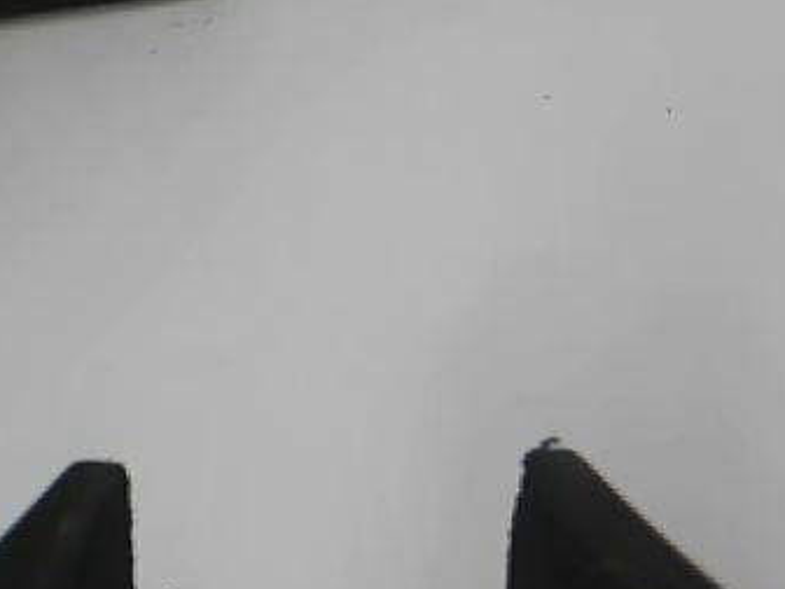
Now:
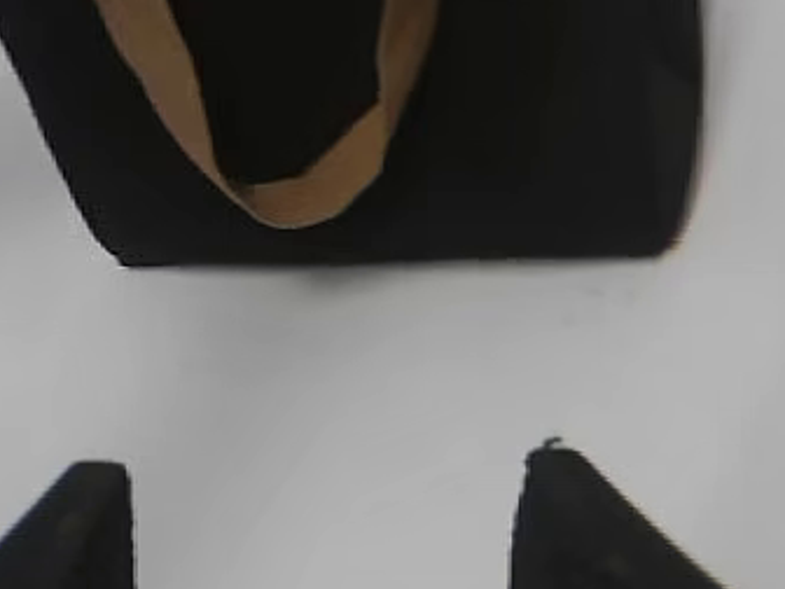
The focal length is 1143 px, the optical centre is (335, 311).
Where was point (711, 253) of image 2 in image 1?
out of view
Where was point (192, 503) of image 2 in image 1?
out of view
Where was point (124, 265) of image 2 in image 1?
out of view
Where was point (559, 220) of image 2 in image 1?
out of view
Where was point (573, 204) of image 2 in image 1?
out of view
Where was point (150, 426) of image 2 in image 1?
out of view
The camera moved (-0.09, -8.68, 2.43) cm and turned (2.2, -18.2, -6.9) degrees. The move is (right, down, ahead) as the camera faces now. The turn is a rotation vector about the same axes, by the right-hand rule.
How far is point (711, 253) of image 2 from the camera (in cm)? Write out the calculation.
In image 1: out of view, so can't triangulate
Depth ≈ 42.9 cm
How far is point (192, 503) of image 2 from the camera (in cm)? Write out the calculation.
In image 1: out of view, so can't triangulate
Depth ≈ 44.7 cm
